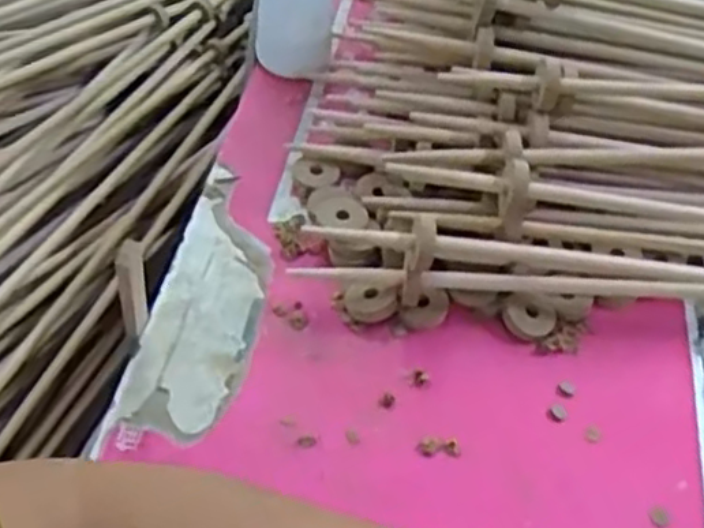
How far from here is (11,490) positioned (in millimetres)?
320

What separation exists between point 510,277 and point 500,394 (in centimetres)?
7.6

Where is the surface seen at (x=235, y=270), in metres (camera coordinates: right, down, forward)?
(-0.078, 0.004, 0.599)

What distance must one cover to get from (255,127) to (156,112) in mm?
167

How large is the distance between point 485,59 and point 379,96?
10.7 cm

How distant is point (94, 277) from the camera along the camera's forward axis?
760mm

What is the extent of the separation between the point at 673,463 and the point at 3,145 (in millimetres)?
594

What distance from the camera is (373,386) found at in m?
0.543

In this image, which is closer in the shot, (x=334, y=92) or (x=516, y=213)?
(x=516, y=213)

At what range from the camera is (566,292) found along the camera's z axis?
58.1 cm

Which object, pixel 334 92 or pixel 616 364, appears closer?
pixel 616 364

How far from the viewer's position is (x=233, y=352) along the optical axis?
0.557m

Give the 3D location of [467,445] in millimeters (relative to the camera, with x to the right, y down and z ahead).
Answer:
(68, 107, 523)

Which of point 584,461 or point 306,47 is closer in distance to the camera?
point 584,461

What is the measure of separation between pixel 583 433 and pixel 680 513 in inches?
2.72

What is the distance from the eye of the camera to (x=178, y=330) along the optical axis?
1.825 feet

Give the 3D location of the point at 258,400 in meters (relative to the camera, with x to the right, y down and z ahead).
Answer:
(-0.056, 0.081, 0.532)

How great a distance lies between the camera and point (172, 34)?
86.5 centimetres

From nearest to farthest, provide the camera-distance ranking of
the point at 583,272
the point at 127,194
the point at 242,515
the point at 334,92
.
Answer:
the point at 242,515
the point at 583,272
the point at 334,92
the point at 127,194

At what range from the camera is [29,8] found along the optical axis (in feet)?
2.715

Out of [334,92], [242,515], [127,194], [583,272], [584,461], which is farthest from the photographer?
[127,194]

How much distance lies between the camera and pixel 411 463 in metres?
0.517

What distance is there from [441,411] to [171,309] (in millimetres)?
183
